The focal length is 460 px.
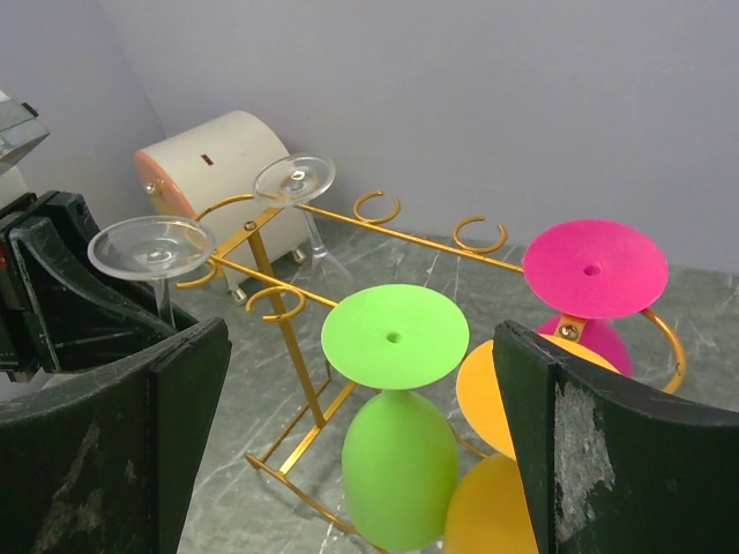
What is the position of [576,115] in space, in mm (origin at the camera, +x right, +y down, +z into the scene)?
(261, -207, 592)

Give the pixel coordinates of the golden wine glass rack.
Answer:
(288, 327)

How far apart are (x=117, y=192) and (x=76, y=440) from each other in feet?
2.771

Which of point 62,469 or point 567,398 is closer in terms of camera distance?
point 62,469

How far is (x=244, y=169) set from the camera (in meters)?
0.633

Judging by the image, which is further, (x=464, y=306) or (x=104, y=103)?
(x=104, y=103)

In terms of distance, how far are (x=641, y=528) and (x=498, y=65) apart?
0.610 meters

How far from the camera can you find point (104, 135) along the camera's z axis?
0.752 metres

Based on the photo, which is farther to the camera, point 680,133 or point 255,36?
point 255,36

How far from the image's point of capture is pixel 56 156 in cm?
68.5

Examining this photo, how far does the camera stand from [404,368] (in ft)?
0.709

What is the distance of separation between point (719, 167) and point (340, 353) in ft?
1.963

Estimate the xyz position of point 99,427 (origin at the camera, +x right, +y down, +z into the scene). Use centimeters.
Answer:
(-4.8, 2.6, 7.7)

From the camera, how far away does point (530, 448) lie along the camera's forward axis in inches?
4.53

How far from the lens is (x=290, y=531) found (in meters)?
0.491

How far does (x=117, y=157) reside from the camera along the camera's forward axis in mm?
781

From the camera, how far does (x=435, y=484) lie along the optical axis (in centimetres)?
27.1

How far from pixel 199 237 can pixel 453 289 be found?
0.491 meters
